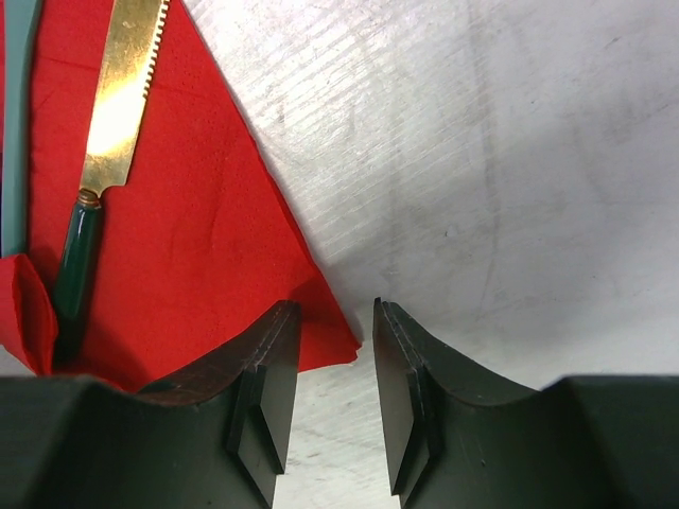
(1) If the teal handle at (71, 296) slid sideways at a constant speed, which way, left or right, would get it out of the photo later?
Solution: Right
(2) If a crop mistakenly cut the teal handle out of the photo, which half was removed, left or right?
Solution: Left
